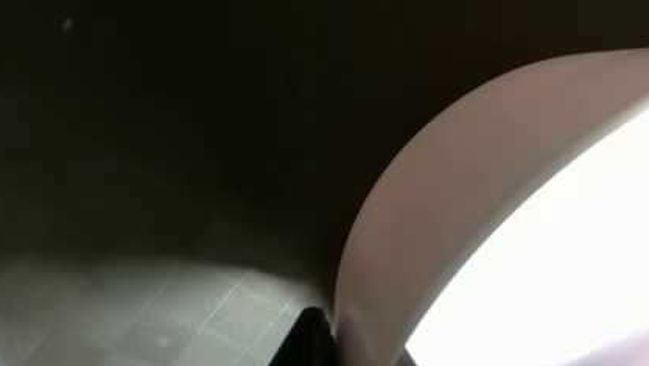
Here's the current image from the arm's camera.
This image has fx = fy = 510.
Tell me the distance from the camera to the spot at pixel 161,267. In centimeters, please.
approximately 9.8cm
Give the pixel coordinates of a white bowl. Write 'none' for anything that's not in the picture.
609,232
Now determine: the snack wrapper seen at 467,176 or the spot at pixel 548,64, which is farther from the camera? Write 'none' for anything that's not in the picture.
none
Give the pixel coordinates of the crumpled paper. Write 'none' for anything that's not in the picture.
none
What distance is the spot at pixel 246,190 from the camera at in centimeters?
approximately 9.6cm
